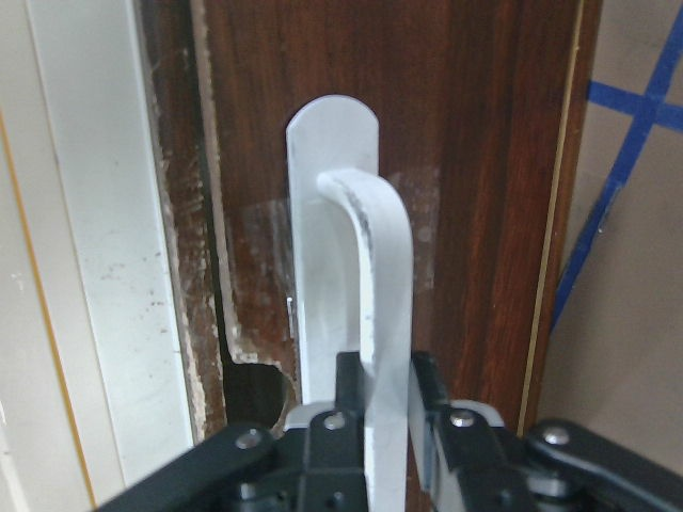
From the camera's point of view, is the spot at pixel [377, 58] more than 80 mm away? yes
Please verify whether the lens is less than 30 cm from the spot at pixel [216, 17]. yes
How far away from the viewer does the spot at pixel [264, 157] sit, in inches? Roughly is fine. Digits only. 6
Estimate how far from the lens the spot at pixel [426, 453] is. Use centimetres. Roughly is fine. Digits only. 12
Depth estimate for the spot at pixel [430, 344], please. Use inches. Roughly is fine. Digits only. 9
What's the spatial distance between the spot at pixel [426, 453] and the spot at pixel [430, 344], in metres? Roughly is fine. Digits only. 0.12
